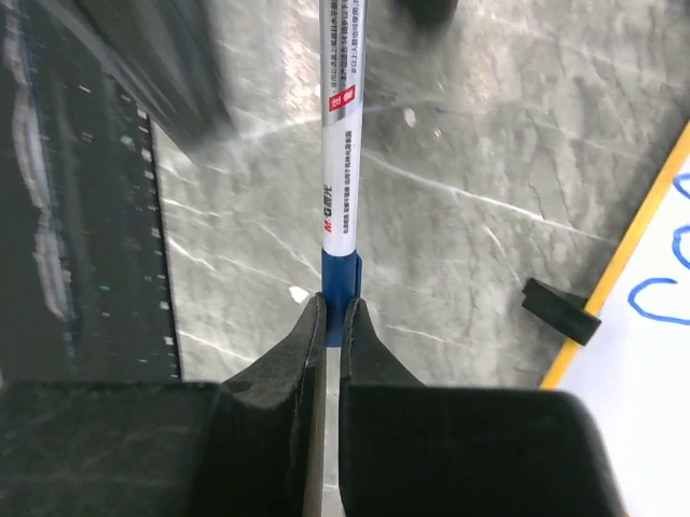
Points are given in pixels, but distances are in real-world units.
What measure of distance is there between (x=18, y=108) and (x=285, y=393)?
0.821 ft

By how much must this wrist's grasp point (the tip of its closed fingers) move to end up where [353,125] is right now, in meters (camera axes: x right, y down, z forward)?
(0.005, -0.050, -0.046)

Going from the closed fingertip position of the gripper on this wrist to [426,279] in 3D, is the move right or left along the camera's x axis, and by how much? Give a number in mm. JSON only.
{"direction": "right", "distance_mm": 43}

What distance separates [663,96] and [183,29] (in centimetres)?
22.9

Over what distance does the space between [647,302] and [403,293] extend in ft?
0.348

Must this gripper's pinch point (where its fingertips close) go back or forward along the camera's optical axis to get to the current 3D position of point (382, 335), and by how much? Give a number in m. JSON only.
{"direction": "forward", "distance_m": 0.077}

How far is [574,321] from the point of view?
0.582ft

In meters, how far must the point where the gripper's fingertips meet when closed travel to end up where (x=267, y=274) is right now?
0.089

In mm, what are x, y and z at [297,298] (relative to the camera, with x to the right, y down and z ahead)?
(-30, 23, 228)

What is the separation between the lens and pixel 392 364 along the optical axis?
0.291 feet

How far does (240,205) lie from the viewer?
0.223 metres

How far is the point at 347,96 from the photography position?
0.098 meters

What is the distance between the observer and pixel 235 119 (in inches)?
8.47

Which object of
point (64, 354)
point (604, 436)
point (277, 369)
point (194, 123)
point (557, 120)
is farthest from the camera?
point (64, 354)

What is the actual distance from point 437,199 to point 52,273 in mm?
218

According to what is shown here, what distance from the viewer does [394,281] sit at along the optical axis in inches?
8.65

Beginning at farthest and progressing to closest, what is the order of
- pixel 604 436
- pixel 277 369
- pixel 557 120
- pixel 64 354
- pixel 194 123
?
pixel 64 354
pixel 194 123
pixel 557 120
pixel 604 436
pixel 277 369

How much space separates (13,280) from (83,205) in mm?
65

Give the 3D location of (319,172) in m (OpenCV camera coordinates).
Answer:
(-0.017, -0.042, 0.215)

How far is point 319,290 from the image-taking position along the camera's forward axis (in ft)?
0.740

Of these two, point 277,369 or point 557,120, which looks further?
point 557,120

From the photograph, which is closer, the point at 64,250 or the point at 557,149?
the point at 557,149

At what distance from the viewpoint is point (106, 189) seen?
0.750ft

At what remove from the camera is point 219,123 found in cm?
21.7

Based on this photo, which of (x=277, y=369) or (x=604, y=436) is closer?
(x=277, y=369)

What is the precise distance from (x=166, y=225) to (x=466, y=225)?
0.159 metres

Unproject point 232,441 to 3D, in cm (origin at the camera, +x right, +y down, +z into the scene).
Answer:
(-1.2, 1.8, 4.1)
